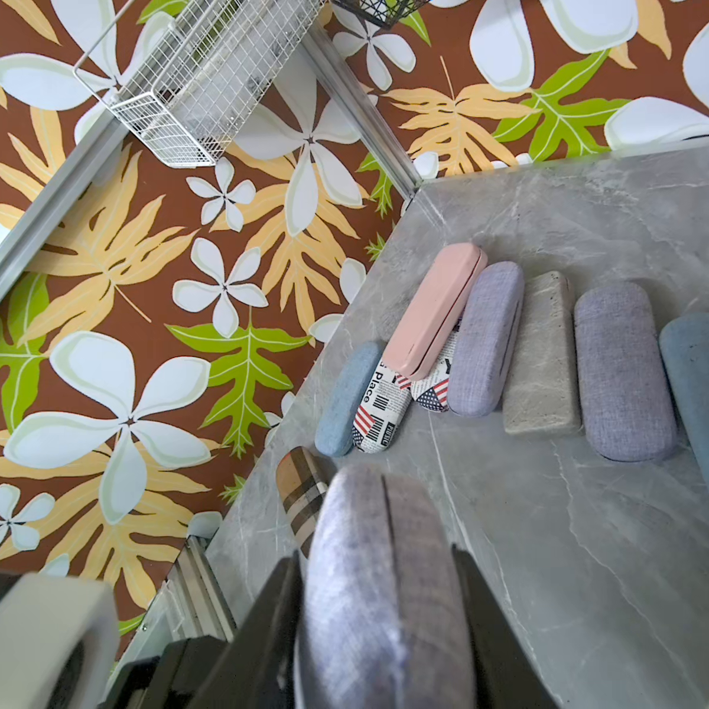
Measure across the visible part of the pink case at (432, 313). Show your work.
Actual size ≈ 16.0 cm
Endpoints: (399, 373), (471, 244)
Size in pixels = √((471 - 399)² + (373 - 244)²) = 148 px
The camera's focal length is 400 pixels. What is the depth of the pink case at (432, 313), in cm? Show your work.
Depth = focal length · actual size / size in pixels = 400 · 16.0 / 148 = 43.2 cm
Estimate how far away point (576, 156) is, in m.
0.551
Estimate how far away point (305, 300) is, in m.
0.721
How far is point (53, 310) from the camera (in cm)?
50.3
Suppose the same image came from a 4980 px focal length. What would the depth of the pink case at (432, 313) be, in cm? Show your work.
Depth = focal length · actual size / size in pixels = 4980 · 16.0 / 148 = 538.4 cm
